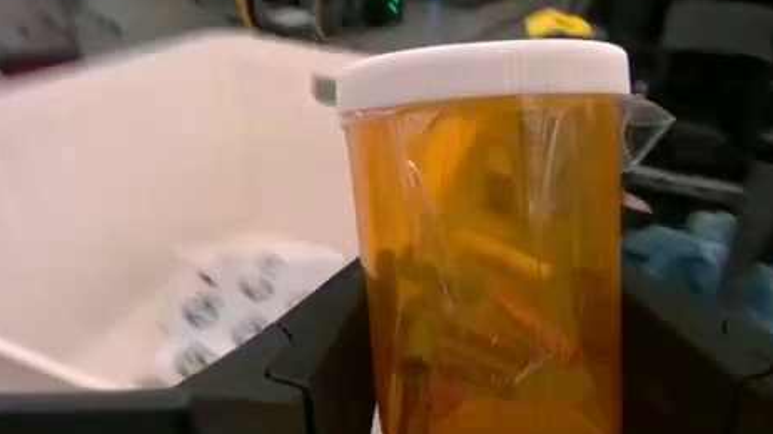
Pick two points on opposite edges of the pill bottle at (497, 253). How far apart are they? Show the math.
Real span ≈ 4.0 cm
Opposite edges: (359, 253), (618, 253)
Apparent span = 618 − 359 = 259 px
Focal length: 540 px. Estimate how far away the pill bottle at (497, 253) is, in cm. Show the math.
Depth = focal length × real span ÷ apparent span = 540 × 4.0 ÷ 259 = 8.3 cm
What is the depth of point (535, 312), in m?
0.078
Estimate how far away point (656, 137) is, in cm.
28.9
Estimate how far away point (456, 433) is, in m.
0.078
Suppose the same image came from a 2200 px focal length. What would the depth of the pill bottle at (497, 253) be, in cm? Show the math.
Depth = focal length × real span ÷ apparent span = 2200 × 4.0 ÷ 259 = 34.0 cm
